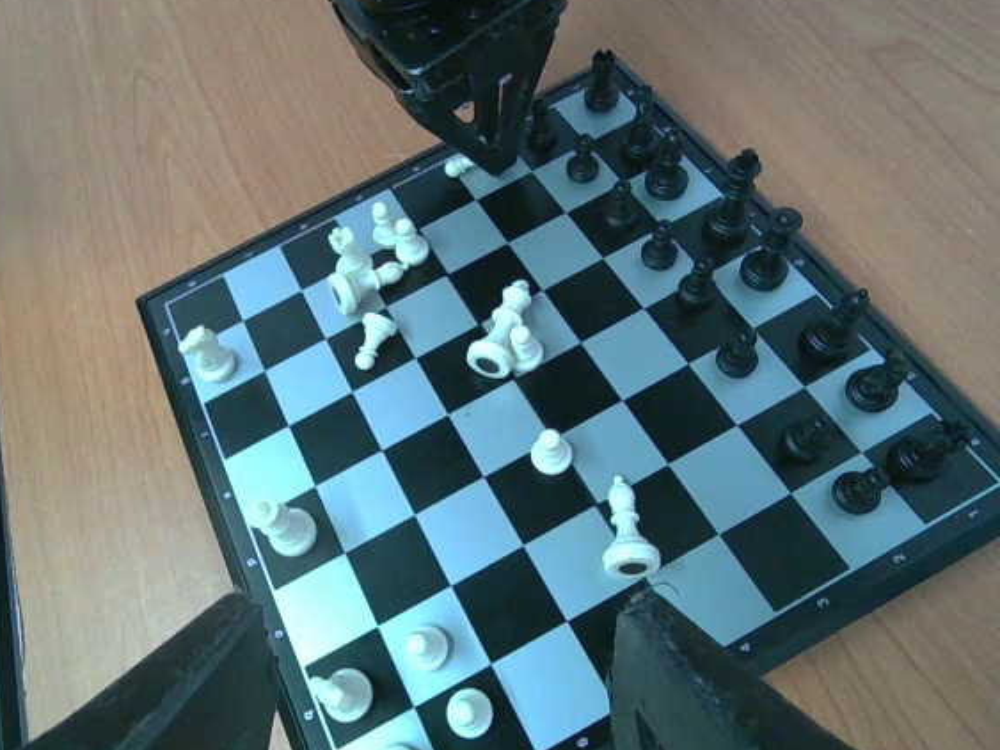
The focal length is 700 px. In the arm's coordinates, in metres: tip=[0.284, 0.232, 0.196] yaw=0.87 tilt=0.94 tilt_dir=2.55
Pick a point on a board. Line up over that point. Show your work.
Board: pixel (402, 455)
Spot straight below the gripper: (510, 701)
Offset right in the picture: about -0.042 m
Offset up in the picture: about 0.094 m
Picture right, in the arm's axes = (cos(yaw), sin(yaw)) = (cos(0.87), sin(0.87)) = (0.645, 0.764)
Picture up, in the arm's axes = (-sin(yaw), cos(yaw)) = (-0.764, 0.645)
Move = offset right * picture right + offset up * picture up = -0.042 * (0.645, 0.764) + 0.094 * (-0.764, 0.645) = (-0.099, 0.029) m
Goal = tip + move = (0.284, 0.232) + (-0.099, 0.029) = (0.185, 0.261) m
Length of the move = sqrt((-0.099)^2 + 0.029^2) = 0.103 m
Already lined up (within 0.02 m)? 0.103 >= 0.02, so no
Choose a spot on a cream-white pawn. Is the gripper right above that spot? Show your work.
Cream-white pawn: pixel (215, 359)
Spot straight below the gripper: (510, 701)
Offset right in the picture: about -0.127 m
Offset up in the picture: about 0.139 m
Picture right, in the arm's axes = (cos(yaw), sin(yaw)) = (cos(0.87), sin(0.87)) = (0.645, 0.764)
Picture up, in the arm's axes = (-sin(yaw), cos(yaw)) = (-0.764, 0.645)
Move = offset right * picture right + offset up * picture up = -0.127 * (0.645, 0.764) + 0.139 * (-0.764, 0.645) = (-0.188, -0.007) m
Goal = tip + move = (0.284, 0.232) + (-0.188, -0.007) = (0.096, 0.225) m
Length of the move = sqrt((-0.188)^2 + (-0.007)^2) = 0.188 m
Lined up (within 0.02 m)? 0.188 >= 0.02, so no
